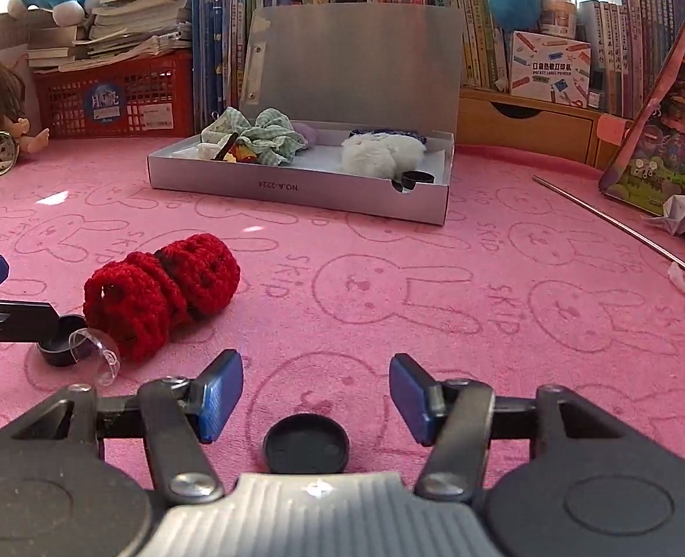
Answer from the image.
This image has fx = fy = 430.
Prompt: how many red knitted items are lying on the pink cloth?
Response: one

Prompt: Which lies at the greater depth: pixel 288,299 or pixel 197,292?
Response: pixel 288,299

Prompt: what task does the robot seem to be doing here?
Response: It looks like it's tidying small items from the pink surface into the open box.

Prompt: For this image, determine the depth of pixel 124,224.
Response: 341 millimetres

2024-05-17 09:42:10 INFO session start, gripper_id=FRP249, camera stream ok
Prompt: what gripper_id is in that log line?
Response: FRP249

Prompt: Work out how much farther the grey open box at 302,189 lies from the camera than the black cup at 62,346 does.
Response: 182 millimetres

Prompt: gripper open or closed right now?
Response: open

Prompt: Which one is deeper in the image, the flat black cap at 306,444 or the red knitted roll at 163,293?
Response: the red knitted roll

